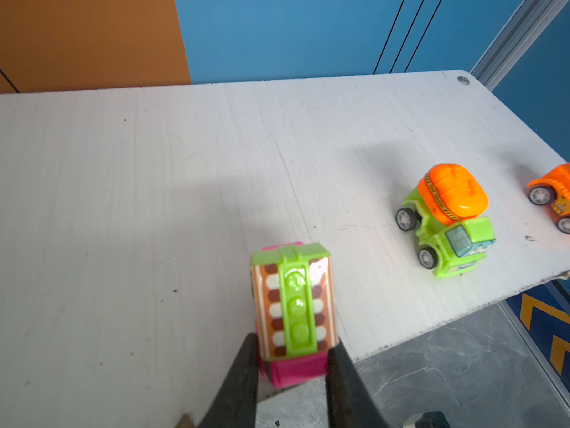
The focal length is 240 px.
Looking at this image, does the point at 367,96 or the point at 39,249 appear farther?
the point at 367,96

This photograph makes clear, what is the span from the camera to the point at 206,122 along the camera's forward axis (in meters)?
0.17

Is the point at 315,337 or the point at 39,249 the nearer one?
the point at 315,337

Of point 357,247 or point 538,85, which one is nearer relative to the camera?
point 357,247

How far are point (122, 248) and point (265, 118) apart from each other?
0.12 meters

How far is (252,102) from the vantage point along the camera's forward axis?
7.33 inches

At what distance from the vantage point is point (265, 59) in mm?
358

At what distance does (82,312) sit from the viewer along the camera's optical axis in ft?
0.34

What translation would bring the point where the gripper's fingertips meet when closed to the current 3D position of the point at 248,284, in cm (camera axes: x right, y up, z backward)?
(-2.0, 1.7, -2.2)

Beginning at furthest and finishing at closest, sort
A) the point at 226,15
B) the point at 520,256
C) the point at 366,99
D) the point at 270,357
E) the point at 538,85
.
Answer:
1. the point at 538,85
2. the point at 226,15
3. the point at 366,99
4. the point at 520,256
5. the point at 270,357

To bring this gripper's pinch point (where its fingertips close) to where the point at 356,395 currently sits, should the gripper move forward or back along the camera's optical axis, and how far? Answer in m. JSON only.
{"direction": "back", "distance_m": 0.031}

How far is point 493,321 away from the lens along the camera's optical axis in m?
0.48

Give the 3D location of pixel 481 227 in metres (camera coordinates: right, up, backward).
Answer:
(0.095, -0.006, -0.113)

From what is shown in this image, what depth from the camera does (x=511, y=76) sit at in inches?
18.33

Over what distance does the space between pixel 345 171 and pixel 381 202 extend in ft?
0.10

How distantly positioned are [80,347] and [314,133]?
0.548ft

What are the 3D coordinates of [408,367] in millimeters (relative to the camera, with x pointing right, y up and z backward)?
(220, -255, -425)

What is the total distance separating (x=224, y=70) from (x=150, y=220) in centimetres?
30.3

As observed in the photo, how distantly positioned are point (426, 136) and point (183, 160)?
185mm

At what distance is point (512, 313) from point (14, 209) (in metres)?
0.79

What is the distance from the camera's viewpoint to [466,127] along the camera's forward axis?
0.20 meters

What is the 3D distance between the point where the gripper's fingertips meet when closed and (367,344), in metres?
0.04

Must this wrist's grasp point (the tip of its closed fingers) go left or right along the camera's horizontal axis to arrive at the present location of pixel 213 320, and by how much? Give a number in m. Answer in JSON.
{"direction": "left", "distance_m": 0.034}

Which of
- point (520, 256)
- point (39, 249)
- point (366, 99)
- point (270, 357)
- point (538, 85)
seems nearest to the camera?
point (270, 357)

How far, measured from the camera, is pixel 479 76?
0.50m

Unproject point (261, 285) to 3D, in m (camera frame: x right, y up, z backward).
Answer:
(-0.007, -0.021, -0.076)

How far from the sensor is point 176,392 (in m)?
0.09
